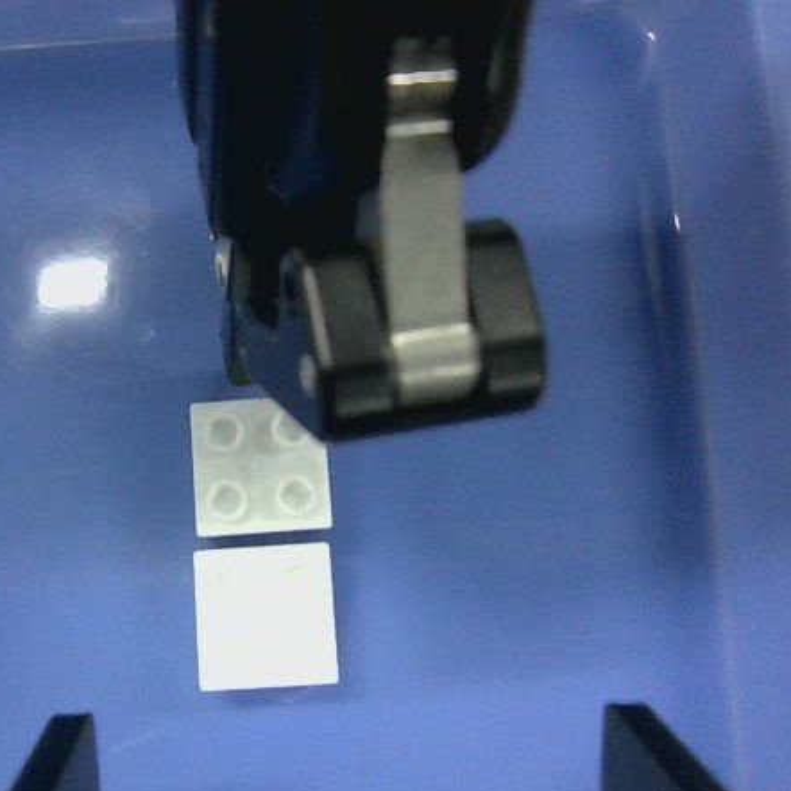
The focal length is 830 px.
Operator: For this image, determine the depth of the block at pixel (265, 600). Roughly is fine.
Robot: approx. 19 cm
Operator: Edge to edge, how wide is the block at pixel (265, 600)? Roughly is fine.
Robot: approx. 3 cm
